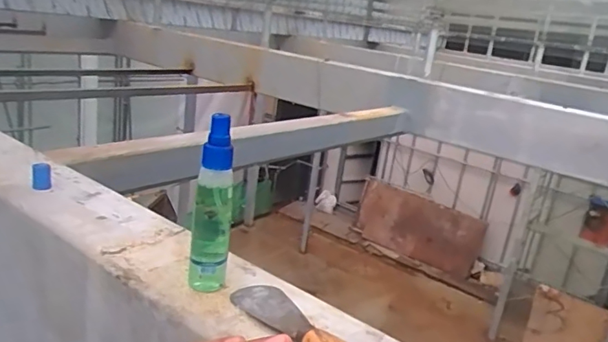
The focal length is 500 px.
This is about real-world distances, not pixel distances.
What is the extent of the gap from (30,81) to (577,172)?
2.592 m

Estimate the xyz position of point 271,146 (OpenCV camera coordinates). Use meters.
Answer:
(-0.099, -0.077, 1.548)

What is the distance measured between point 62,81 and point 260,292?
2.564 metres

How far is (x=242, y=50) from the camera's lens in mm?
2854

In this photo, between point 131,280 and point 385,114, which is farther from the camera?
point 385,114

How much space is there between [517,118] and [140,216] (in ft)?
5.957

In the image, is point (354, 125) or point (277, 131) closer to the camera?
point (277, 131)

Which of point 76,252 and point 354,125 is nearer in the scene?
point 76,252

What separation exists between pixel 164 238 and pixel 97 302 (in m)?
0.077

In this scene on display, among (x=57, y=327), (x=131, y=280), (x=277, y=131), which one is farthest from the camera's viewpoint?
(x=277, y=131)

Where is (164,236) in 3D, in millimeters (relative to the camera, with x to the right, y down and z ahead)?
(-129, 60, 467)

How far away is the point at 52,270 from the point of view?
0.481m

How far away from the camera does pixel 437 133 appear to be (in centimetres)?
219.2

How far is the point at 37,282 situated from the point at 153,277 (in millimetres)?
189

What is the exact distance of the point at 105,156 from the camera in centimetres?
116.0

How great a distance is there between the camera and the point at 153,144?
1261 mm

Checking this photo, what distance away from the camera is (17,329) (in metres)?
0.553

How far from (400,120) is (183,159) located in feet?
3.823

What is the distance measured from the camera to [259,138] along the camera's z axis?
1.490 meters

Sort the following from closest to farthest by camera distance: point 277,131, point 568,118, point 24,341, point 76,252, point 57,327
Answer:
point 76,252, point 57,327, point 24,341, point 277,131, point 568,118

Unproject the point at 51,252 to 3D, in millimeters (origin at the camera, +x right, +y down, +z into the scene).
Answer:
(-239, 77, 476)

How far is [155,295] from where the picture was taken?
1.233 feet

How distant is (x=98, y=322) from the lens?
43.2cm
